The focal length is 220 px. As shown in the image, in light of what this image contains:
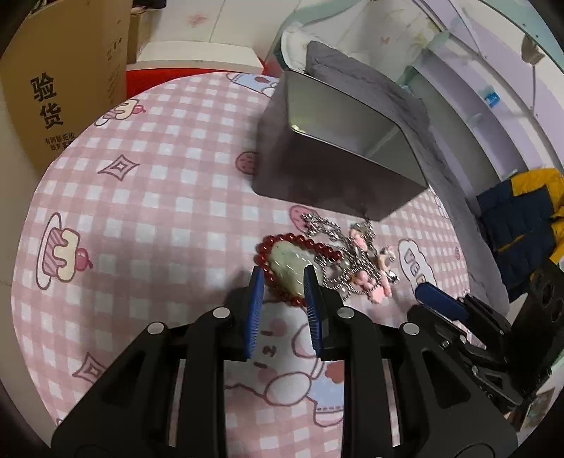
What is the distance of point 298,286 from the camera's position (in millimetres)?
136

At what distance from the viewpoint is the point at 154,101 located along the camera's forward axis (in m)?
0.165

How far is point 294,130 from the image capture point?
0.115 meters

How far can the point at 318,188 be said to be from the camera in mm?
161

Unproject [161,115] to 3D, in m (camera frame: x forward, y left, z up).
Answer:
(0.161, 0.112, 0.094)

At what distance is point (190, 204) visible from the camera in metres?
0.140

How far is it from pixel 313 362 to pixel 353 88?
1.110 metres

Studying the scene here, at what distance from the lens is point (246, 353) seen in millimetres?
65

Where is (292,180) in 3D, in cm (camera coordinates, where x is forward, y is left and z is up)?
(15.3, -0.6, 2.6)

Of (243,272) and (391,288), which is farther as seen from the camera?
(391,288)

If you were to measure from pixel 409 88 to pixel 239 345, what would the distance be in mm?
2090

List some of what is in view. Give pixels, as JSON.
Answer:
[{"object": "red bead bracelet", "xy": [262, 249]}]

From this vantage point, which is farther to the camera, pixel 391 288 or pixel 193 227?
pixel 391 288

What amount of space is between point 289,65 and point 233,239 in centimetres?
112.0

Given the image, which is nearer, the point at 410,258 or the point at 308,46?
the point at 410,258

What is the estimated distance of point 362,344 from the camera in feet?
0.196

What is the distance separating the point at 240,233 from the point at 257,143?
8.7 cm

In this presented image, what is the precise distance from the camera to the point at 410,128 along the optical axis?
996 mm
